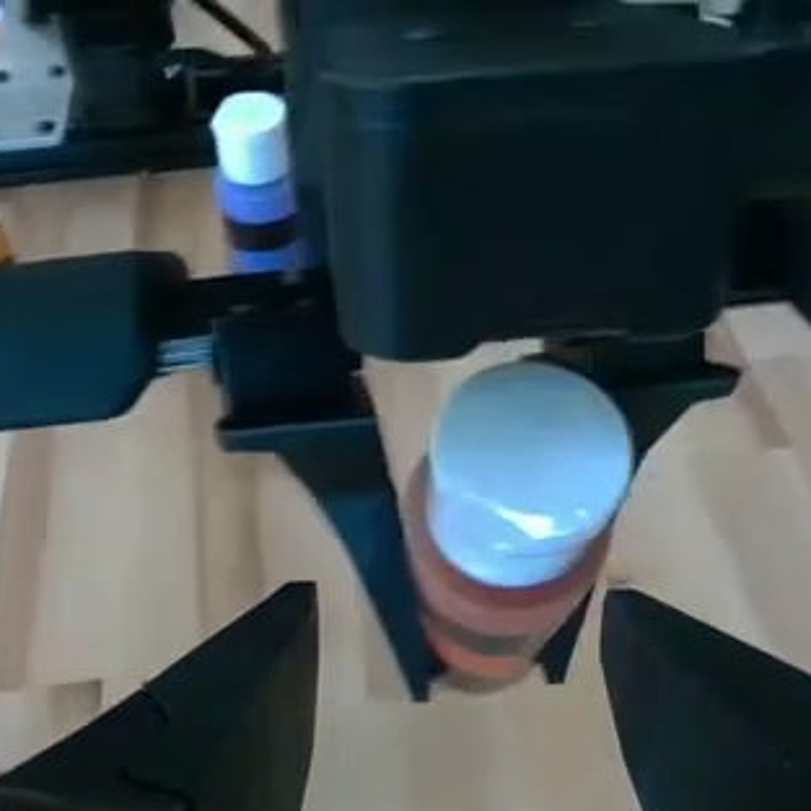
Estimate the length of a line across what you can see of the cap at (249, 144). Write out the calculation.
Real size ≈ 3.2 cm
Endpoints: (246, 92), (253, 185)
Size in pixels = √((253 − 246)² + (185 − 92)²) = 93 px
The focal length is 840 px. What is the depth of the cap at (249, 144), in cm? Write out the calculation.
Depth = focal length × real size ÷ size in pixels = 840 × 3.2 ÷ 93 = 28.9 cm
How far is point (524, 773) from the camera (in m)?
0.259
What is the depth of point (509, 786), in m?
0.257
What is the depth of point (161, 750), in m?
0.065
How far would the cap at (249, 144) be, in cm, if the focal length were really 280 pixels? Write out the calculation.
Depth = focal length × real size ÷ size in pixels = 280 × 3.2 ÷ 93 = 9.6 cm
